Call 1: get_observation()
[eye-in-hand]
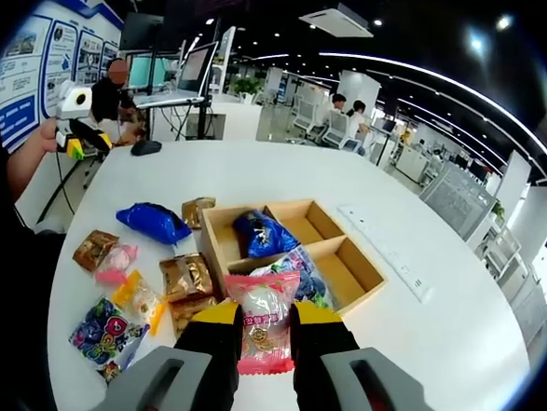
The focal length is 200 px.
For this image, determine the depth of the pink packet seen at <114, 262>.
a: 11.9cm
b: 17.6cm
b
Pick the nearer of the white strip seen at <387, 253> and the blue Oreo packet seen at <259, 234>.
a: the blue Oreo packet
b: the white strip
a
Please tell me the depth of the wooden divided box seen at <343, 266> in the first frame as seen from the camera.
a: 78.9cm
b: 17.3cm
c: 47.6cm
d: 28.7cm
d
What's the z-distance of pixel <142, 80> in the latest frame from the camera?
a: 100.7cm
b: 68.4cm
a
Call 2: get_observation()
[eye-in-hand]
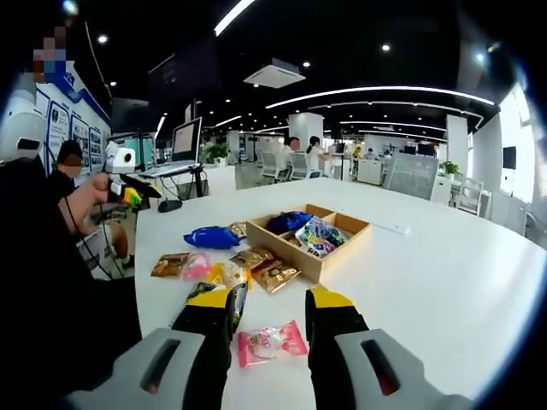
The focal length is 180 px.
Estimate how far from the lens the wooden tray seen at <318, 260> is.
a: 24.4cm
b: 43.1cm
a
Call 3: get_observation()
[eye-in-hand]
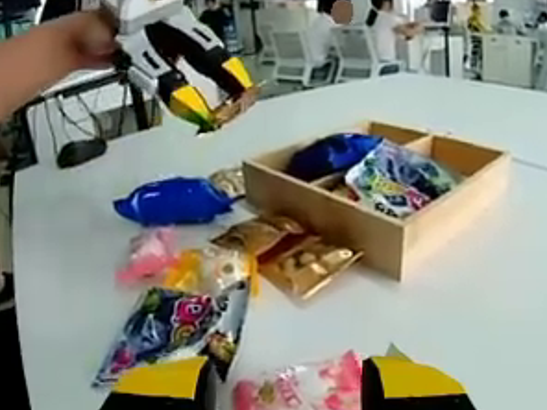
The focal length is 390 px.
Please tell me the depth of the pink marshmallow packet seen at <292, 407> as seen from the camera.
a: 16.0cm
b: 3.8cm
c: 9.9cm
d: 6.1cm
a
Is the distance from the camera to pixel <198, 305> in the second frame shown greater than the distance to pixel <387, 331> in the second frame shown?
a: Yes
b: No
b
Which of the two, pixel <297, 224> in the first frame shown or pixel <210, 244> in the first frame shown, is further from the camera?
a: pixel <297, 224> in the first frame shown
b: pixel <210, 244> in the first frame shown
a
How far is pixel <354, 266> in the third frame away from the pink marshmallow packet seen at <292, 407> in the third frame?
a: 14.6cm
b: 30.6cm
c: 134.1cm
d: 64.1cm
a
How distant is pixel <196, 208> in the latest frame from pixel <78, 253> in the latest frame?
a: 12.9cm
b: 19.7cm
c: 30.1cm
a
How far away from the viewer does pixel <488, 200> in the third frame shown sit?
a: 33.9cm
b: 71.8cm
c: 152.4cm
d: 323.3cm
a
